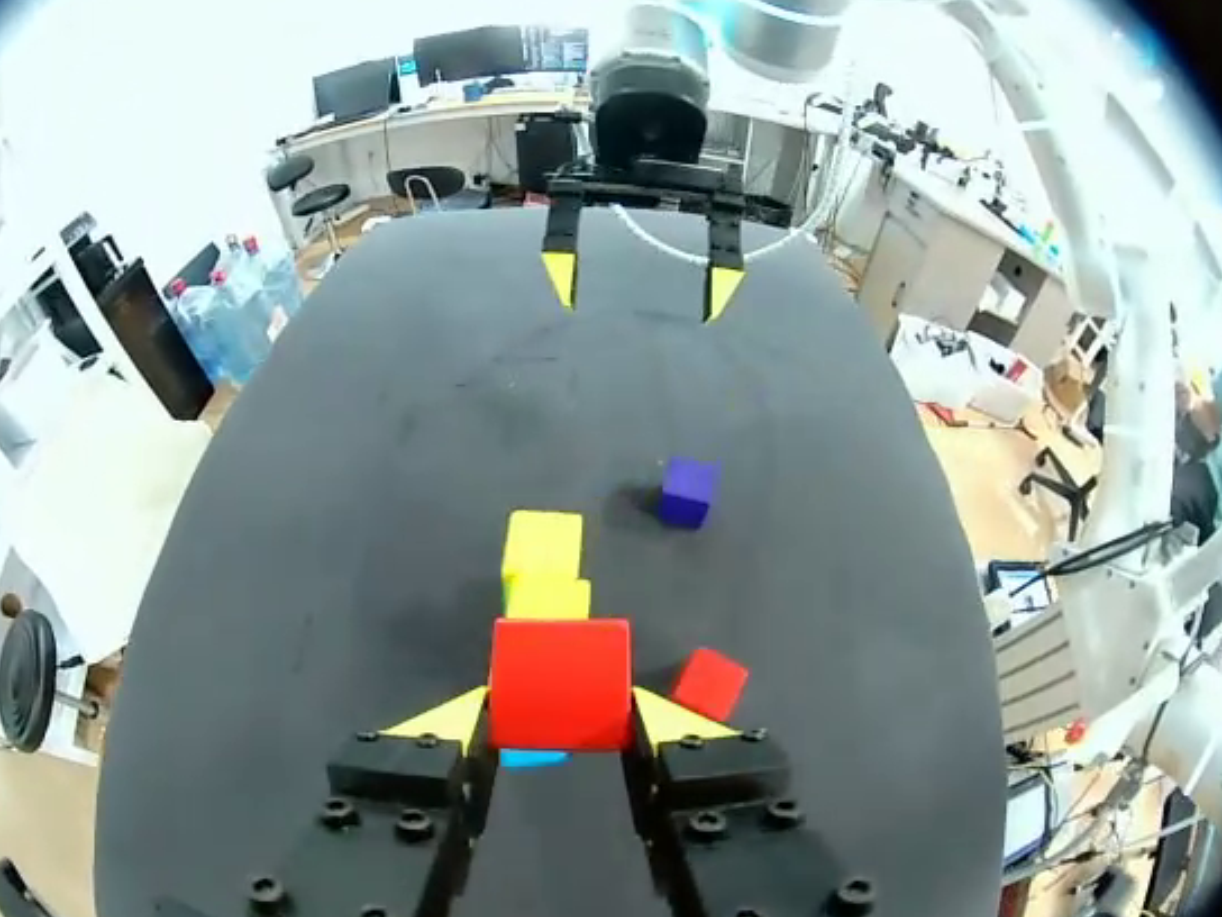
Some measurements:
<question>Would getting the red cube seen at (560, 695) to the yellow cube seen at (549, 596) involve moving it closer to the camera or farther from the camera?</question>
<answer>farther</answer>
<question>Which way in the image, up or down, should the robot move the purple cube seen at (688, 484) to put it at the red cube seen at (560, 695)?</question>
<answer>down</answer>
<question>Is the red cube seen at (560, 695) more than 0.5 inches in width? (Y/N)</question>
<answer>Y</answer>
